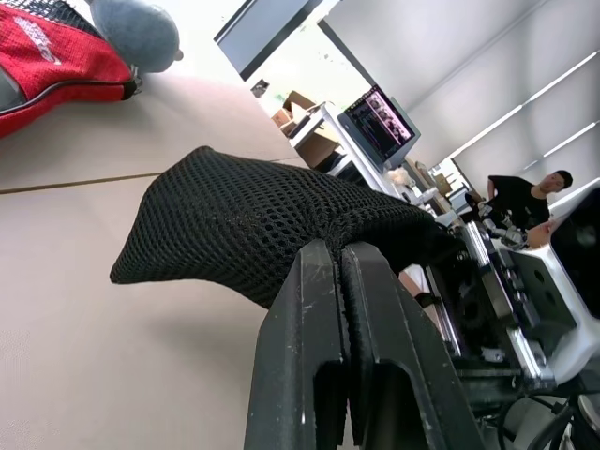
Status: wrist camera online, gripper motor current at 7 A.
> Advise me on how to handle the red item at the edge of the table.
Grip it gently by its fabric and lift it slowly, in case there is something inside.
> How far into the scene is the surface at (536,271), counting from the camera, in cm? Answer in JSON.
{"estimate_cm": 16.3}
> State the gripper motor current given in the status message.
The gripper motor current is 7 A.
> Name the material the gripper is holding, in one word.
Mesh
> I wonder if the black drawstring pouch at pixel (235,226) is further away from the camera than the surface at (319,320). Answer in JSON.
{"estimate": true}
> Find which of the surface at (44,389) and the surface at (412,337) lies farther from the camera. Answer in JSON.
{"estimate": "surface at (44,389)"}
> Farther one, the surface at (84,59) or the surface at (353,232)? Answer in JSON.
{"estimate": "surface at (84,59)"}
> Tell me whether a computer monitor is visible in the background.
Yes, there is a computer monitor in the background.
